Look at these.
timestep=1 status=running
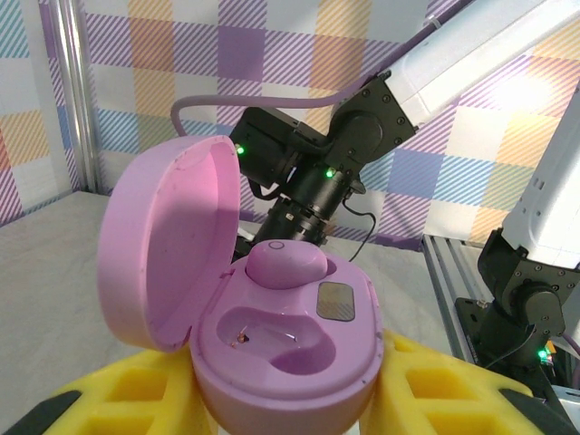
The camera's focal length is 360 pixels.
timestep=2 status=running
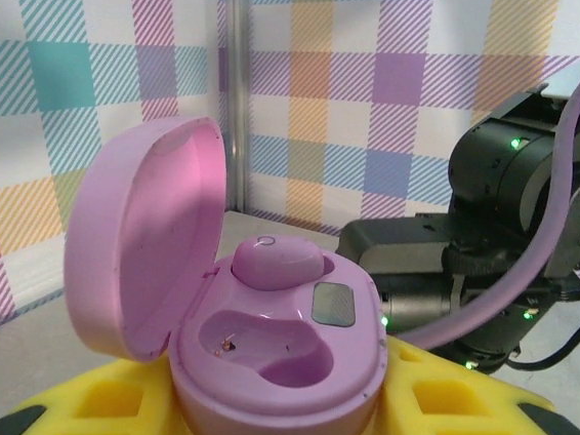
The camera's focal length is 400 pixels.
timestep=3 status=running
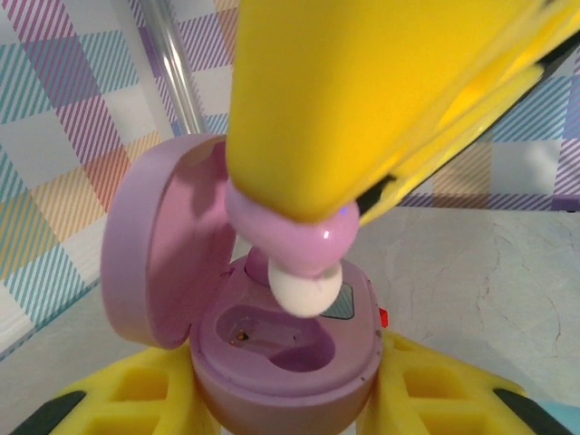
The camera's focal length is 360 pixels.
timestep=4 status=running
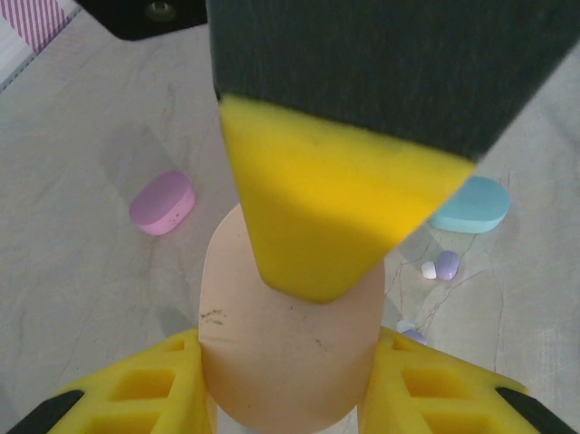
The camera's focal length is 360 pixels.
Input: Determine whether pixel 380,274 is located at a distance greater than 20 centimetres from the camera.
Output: no
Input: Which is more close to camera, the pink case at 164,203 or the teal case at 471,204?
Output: the teal case
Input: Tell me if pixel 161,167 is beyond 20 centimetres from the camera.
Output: yes
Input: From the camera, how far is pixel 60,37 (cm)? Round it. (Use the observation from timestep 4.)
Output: 52 centimetres
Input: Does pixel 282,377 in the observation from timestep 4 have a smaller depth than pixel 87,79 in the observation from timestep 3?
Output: yes
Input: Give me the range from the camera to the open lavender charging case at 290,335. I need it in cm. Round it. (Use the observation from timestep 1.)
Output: 7 centimetres
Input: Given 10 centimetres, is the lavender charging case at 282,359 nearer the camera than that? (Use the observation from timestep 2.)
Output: yes
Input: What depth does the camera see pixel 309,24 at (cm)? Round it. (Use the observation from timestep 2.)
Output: 77 centimetres
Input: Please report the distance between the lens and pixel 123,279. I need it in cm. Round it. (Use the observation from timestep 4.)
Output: 30 centimetres
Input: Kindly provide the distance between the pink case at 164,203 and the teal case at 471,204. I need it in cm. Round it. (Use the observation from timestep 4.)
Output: 24 centimetres
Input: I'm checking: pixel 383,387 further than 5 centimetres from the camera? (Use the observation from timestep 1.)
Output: yes
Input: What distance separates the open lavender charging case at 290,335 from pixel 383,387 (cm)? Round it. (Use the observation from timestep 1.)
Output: 2 centimetres
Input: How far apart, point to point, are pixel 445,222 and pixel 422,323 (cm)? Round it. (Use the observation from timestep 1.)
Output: 30 centimetres
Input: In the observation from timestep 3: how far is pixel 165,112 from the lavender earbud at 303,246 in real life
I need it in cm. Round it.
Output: 74 centimetres
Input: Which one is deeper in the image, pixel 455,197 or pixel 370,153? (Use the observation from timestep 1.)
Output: pixel 455,197
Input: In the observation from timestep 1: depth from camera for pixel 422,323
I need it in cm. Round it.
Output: 47 centimetres
